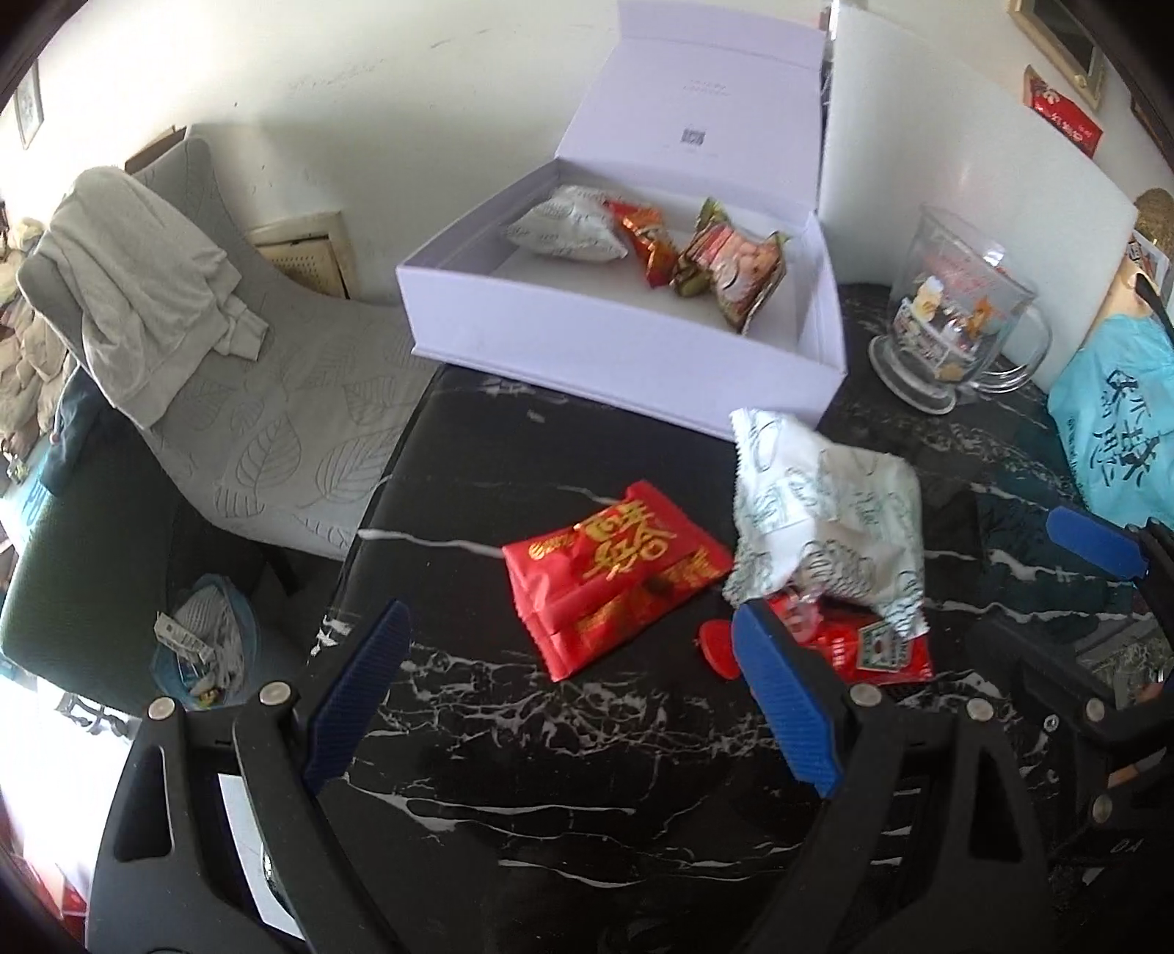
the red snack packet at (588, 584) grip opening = 0.05m
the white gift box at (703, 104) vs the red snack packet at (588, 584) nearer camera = the red snack packet
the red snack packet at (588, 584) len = 0.08m
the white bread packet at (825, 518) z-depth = 0.14m
